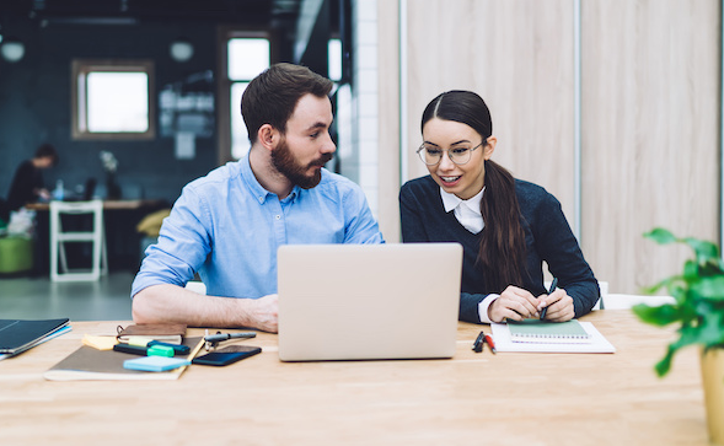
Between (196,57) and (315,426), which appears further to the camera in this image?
(196,57)

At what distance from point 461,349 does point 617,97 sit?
2.21 metres

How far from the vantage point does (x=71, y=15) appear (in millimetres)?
8889

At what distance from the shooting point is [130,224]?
889 cm

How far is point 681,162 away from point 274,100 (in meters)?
2.17

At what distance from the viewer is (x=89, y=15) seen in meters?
8.89

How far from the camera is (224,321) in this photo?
5.25ft

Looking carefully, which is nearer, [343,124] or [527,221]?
[527,221]

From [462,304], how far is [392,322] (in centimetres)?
48

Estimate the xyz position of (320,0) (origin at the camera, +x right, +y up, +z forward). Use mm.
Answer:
(-402, 2145, 6344)

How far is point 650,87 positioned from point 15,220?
713 centimetres

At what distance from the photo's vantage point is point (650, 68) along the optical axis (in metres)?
3.16

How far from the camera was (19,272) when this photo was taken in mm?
7466

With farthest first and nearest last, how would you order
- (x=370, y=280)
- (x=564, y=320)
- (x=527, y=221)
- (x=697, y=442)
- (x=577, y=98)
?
(x=577, y=98) > (x=527, y=221) > (x=564, y=320) > (x=370, y=280) > (x=697, y=442)

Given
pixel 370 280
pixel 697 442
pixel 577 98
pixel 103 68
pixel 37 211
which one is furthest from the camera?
pixel 103 68

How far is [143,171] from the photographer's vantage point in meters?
9.43

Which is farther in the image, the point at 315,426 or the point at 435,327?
the point at 435,327

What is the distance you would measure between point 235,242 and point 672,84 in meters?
2.34

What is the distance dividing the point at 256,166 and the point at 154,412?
111 centimetres

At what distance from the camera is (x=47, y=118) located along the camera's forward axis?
928 centimetres

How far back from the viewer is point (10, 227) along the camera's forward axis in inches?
303

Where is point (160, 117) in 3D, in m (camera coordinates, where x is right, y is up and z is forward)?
(-2.88, 1.51, 9.45)

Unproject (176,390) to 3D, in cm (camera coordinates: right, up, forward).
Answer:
(-32, -29, 115)
